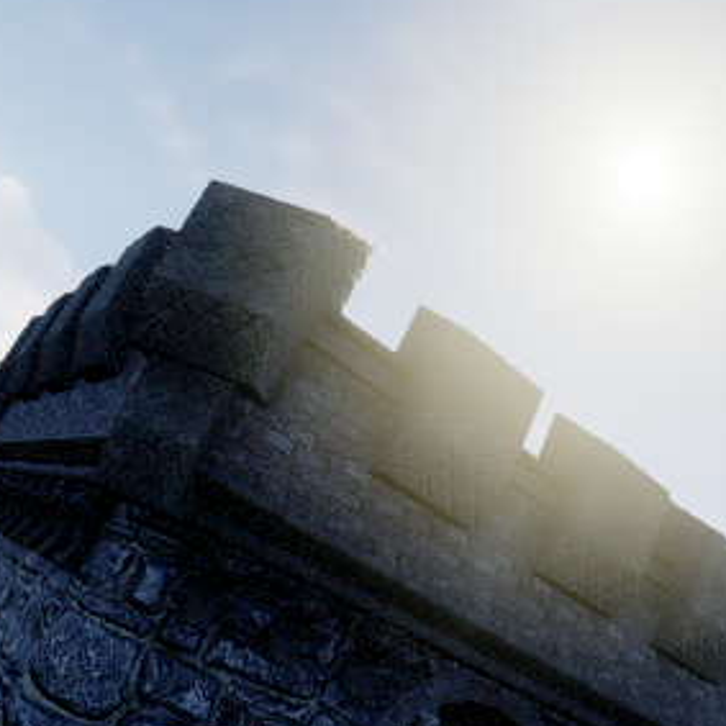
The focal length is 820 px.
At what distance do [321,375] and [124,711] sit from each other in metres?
3.70

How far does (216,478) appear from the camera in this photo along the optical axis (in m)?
7.80

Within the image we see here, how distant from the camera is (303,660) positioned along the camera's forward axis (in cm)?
862

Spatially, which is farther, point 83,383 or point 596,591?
point 83,383

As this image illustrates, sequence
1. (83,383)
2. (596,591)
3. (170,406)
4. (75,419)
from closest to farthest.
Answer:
(170,406)
(596,591)
(75,419)
(83,383)

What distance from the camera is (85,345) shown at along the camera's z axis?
10.4 m

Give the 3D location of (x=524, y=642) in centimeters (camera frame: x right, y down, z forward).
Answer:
(196, 339, 947)

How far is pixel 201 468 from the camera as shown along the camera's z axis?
25.4ft

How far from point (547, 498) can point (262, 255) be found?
452cm

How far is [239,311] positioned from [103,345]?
2.66 m

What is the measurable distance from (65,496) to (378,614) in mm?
3746

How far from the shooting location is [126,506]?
844cm

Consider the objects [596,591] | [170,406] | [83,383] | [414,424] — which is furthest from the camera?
[83,383]

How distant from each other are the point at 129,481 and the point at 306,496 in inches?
66.0

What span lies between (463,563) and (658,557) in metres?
3.43

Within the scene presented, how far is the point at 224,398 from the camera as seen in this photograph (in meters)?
7.80

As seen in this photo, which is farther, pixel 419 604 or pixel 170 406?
pixel 419 604

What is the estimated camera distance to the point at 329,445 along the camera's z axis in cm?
848

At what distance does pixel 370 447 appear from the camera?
8.71m

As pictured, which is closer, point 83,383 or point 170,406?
point 170,406

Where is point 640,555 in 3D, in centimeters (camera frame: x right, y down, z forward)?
(352, 246, 988)

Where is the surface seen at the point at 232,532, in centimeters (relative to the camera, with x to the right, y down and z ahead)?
(-122, 166, 795)

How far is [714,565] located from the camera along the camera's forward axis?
1060 centimetres
